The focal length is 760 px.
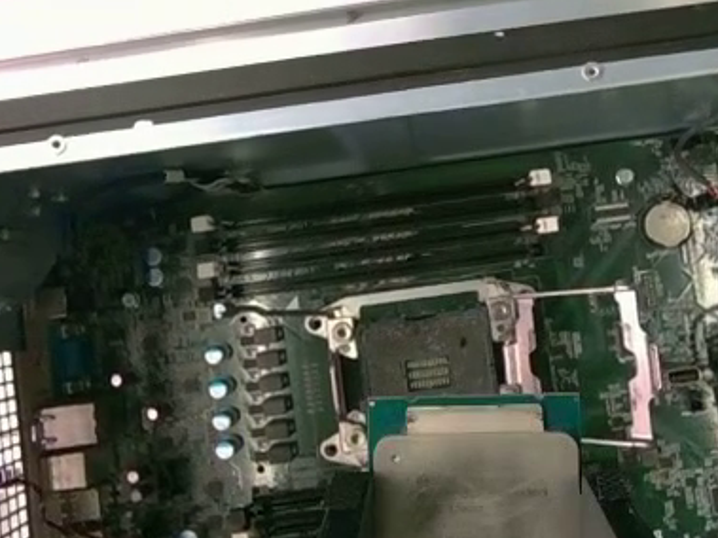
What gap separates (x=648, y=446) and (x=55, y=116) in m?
0.27

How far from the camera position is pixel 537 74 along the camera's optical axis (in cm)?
18.4

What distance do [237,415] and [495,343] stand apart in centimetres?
11.8

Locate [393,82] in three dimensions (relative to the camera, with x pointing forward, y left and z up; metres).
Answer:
(0.188, -0.009, 0.047)

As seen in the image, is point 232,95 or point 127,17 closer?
point 232,95

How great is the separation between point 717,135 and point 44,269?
0.970ft

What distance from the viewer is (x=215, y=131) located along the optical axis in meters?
0.19

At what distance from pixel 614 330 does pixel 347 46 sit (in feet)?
0.60

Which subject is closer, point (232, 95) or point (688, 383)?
point (232, 95)

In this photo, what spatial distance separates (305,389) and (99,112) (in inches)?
6.94

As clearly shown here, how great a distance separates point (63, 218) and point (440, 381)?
0.17m

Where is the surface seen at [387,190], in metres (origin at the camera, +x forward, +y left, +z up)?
(0.336, -0.013, 0.035)

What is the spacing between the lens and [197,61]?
14.65 inches

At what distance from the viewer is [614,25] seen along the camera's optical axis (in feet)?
0.60

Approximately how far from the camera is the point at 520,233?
326mm

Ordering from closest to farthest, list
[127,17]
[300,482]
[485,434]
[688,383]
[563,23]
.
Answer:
[485,434] < [563,23] < [688,383] < [300,482] < [127,17]

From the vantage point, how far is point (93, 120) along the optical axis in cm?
19.8

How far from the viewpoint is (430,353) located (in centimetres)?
33.1

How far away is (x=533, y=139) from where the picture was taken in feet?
1.01

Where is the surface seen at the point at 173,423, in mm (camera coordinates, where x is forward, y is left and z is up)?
(347, 81, -68)

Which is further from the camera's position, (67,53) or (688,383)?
(67,53)

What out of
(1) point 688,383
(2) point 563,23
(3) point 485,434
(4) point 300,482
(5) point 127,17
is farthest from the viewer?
(5) point 127,17

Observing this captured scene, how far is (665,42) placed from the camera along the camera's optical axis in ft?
0.59
